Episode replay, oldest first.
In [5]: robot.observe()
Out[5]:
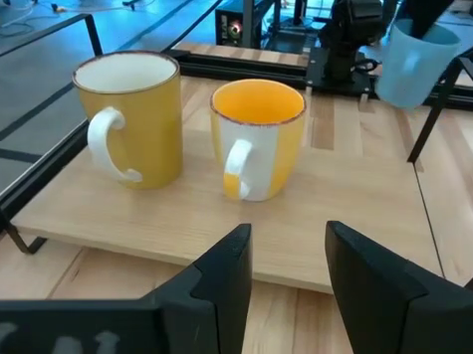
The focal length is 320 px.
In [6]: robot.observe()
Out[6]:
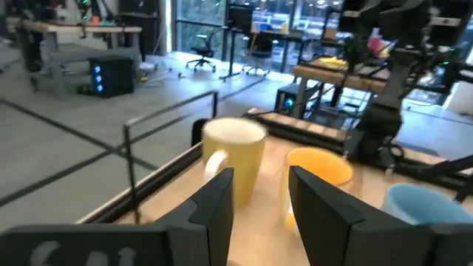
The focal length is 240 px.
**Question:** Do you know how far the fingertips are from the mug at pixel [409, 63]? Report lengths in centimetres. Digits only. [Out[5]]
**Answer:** 41.2

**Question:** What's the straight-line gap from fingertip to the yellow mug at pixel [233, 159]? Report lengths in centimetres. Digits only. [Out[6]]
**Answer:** 20.8

